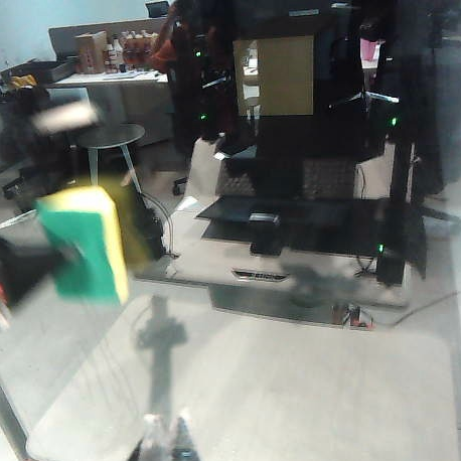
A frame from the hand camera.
In a straight line, how far is the sponge at (88, 243) from the fingertips, in mm? Digits only. Answer: 372
